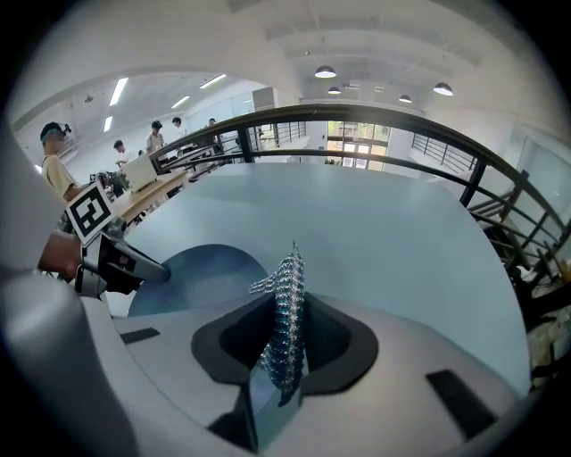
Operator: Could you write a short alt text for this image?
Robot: Fisheye view of a gripper holding a spiky teal object over a pale table.
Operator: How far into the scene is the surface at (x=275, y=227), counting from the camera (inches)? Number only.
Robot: 11.3
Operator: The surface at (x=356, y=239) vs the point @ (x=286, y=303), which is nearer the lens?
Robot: point @ (x=286, y=303)
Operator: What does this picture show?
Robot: A gripper holds a spiky, dark teal, shiny object above a pale table in a large white room with people in the background.
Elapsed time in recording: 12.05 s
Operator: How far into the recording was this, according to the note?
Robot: It was 12.05 s into the recording.
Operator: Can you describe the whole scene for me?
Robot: A wide-angle view looks past a gripper holding a textured, bluish object over a light blue-grey table with a darker round patch on it. Another device with a black-and-white square marker is at the left, near a person's hand. Behind the table are a dark railing, several people by desks on the left, and hanging lamps on a white ceiling.
